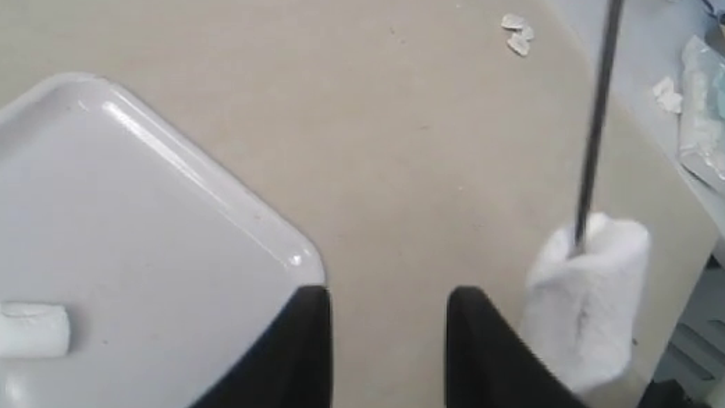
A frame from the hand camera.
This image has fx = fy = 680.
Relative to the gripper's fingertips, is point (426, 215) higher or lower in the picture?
Point (426, 215) is higher in the picture.

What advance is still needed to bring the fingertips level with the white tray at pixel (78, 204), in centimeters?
Still 22.5 cm.

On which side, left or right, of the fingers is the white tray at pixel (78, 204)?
Left.

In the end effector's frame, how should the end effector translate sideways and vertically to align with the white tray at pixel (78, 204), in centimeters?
Move 16.2 cm to the left and 8.0 cm down.

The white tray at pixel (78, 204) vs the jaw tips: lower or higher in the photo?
The white tray at pixel (78, 204) is higher in the photo.

